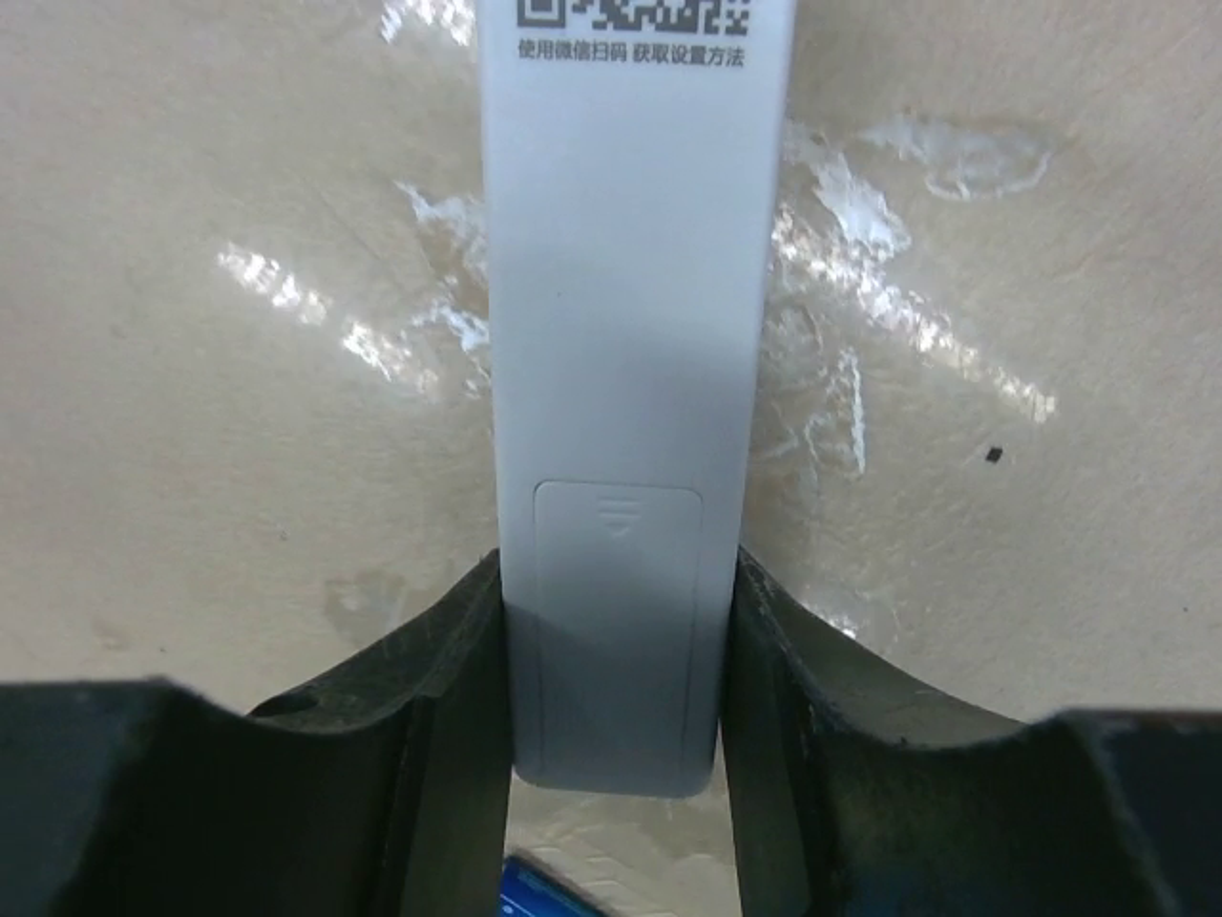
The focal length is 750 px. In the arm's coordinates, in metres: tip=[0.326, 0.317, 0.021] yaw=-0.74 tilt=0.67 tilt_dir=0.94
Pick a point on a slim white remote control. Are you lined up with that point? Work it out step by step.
Slim white remote control: pixel (634, 113)
Spot straight below the gripper: (619, 560)
Error right in the image ≈ 0.007 m
Error up in the image ≈ 0.070 m
Image right, in the arm's axes = (cos(yaw), sin(yaw)) = (cos(-0.74), sin(-0.74)) = (0.738, -0.674)
Image up, in the arm's axes = (-sin(yaw), cos(yaw)) = (0.674, 0.738)
Move = error right · image right + error up · image up = 0.007 · (0.738, -0.674) + 0.070 · (0.674, 0.738) = (0.052, 0.047) m
Goal = tip + move = (0.326, 0.317) + (0.052, 0.047) = (0.378, 0.364) m
Length of the move = √(0.052² + 0.047²) = 0.070 m
Lined up (within 0.02 m)? 0.070 ≥ 0.02, so no
